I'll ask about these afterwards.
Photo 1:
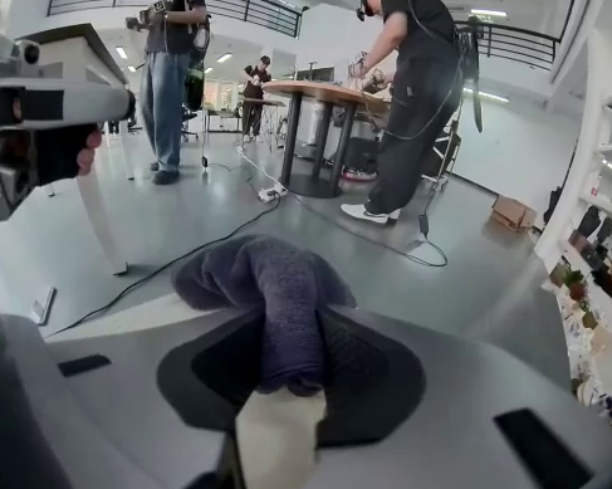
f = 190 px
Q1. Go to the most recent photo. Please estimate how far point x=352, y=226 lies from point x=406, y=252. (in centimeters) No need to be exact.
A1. 33 centimetres

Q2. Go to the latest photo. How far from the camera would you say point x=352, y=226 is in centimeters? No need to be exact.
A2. 111 centimetres

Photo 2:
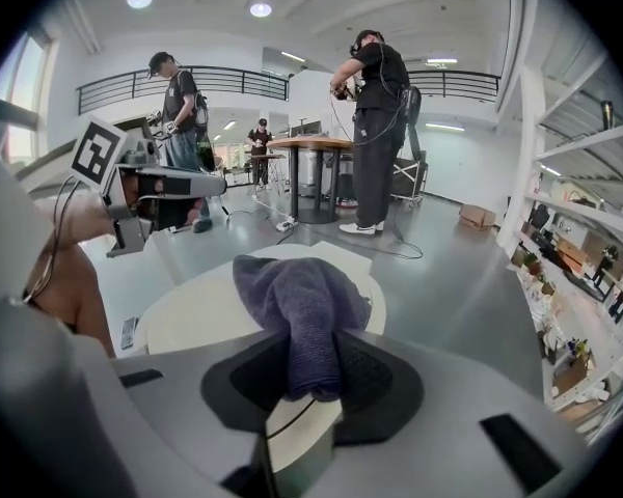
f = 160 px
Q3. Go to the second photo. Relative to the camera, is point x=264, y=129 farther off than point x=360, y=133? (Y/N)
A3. Y

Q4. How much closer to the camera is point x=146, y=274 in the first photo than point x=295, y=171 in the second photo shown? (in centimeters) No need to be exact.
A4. 89 centimetres

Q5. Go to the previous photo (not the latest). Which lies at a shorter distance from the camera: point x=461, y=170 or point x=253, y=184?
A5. point x=253, y=184

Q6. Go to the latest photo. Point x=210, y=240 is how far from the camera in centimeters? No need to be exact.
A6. 117 centimetres

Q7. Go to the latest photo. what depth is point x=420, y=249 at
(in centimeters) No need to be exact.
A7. 113 centimetres

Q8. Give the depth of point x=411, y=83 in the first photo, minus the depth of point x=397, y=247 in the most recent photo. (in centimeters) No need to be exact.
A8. -52 centimetres

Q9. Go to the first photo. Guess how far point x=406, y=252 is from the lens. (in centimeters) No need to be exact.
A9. 99 centimetres

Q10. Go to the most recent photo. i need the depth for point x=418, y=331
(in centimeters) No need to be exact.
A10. 52 centimetres

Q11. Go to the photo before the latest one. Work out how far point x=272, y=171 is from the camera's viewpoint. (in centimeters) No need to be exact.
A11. 173 centimetres

